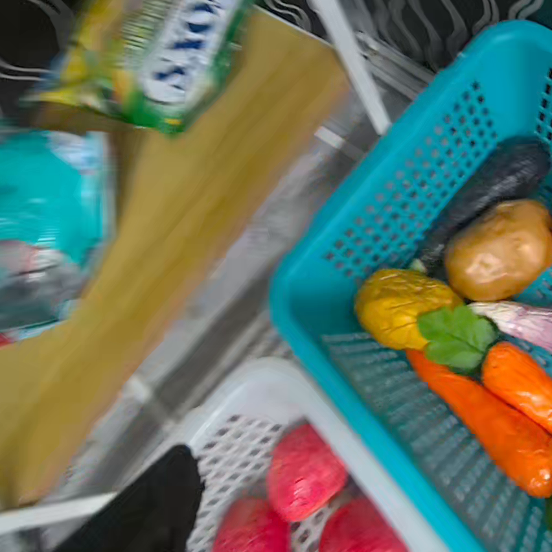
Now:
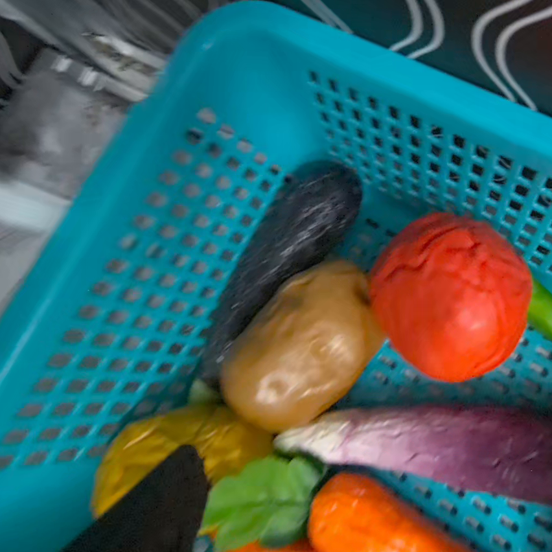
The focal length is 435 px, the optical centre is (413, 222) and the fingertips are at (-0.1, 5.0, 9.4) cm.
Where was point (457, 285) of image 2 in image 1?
out of view
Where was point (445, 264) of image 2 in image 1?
out of view
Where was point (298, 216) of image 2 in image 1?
[509, 166]
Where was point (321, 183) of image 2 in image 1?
[528, 148]
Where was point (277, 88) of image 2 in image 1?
[519, 78]
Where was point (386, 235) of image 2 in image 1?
out of view
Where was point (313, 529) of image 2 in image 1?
[487, 366]
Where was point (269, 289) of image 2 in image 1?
[479, 210]
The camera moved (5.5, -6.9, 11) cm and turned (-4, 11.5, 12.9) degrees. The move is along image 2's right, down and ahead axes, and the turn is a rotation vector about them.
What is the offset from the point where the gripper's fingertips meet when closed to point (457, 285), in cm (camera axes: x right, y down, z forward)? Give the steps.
In image 1: out of view, so can't triangulate
Depth ≈ 18.3 cm
Right of the camera ≈ 1.8 cm
Down from the camera ≈ 2.5 cm
From the fingertips = (right, down, depth) − fingertips = (1.8, 2.5, 18.3) − (-0.1, 5.0, 9.4) = (1.9, -2.5, 8.9) cm
Between the fingers? no
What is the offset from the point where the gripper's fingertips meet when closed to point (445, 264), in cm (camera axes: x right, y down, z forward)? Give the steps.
In image 1: out of view, so can't triangulate
Depth ≈ 18.6 cm
Right of the camera = (x − centre x) × depth / focal length = (445 − 413) × 18.6 / 435 = 1.4 cm
Down from the camera = (y − centre y) × depth / focal length = (264 − 222) × 18.6 / 435 = 1.8 cm
From the fingertips = (right, down, depth) − fingertips = (1.4, 1.8, 18.6) − (-0.1, 5.0, 9.4) = (1.5, -3.2, 9.2) cm
Between the fingers? no
